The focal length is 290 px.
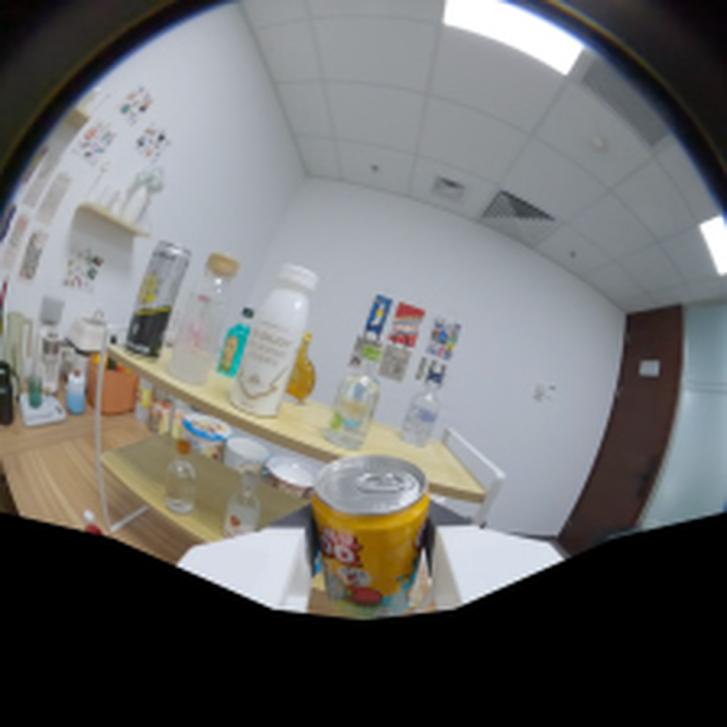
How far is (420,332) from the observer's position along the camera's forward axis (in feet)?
6.76

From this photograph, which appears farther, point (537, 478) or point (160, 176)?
point (537, 478)

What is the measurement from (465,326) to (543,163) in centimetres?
136.2

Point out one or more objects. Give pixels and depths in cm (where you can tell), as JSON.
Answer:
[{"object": "dark tall can", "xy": [157, 300], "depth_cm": 26.0}, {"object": "dark door", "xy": [637, 430]}, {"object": "small bowl", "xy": [293, 475], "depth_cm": 67.0}, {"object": "small blue bottle", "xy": [238, 345], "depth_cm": 36.5}, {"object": "orange bottle", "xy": [303, 371], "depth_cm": 36.6}, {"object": "big white bottle", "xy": [277, 339], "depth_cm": 25.1}]

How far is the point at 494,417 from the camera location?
2.04m

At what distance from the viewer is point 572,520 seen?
1.92m

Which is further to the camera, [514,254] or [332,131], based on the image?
[514,254]

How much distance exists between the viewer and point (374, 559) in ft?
0.29

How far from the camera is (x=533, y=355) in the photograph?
2031 millimetres

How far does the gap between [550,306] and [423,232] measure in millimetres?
1259

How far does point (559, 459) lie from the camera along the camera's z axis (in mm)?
2026

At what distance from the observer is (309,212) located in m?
2.08

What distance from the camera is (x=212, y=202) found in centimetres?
119.4

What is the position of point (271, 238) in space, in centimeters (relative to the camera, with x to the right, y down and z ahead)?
(-74.6, -102.5, 203.9)

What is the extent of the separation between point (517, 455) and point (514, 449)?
0.07 metres

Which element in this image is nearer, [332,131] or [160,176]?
[160,176]

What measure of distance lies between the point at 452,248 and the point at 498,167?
831 mm

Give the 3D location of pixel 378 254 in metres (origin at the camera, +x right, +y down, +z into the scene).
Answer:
(0.111, -0.853, 2.067)
